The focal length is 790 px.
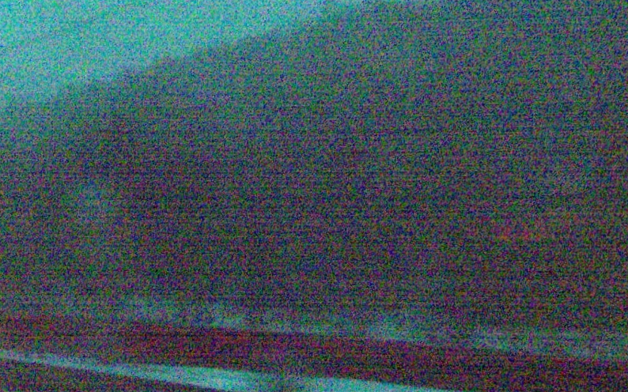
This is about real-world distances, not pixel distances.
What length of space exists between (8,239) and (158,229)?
1311 centimetres

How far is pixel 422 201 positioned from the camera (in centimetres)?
7030

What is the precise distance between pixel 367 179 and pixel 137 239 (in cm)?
3075

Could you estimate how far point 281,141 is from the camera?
78.6m

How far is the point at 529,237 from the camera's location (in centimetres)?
6904

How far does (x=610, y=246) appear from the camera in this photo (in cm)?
5600

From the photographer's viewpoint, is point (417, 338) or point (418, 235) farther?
point (418, 235)

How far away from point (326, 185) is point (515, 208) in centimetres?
1662

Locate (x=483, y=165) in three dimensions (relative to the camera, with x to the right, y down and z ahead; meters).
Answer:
(13.97, -2.43, 71.78)

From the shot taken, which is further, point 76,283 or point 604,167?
point 604,167

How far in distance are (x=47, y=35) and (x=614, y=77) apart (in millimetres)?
9525

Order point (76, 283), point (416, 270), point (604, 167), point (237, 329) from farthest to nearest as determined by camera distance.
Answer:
point (604, 167) → point (416, 270) → point (76, 283) → point (237, 329)

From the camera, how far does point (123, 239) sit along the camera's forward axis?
54.7 m

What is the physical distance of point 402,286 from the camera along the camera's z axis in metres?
70.8

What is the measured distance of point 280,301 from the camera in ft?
243

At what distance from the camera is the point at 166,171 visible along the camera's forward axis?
5677cm

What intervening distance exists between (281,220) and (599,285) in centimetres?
2876

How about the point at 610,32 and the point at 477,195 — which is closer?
the point at 610,32

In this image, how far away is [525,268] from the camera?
70.9 meters

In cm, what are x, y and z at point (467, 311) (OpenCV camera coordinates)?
(1293, 984, 7247)

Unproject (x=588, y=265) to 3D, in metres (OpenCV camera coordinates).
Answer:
(18.54, 4.83, 60.03)

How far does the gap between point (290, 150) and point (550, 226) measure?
2606 centimetres

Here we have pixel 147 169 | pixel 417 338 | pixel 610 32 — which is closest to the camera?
pixel 417 338
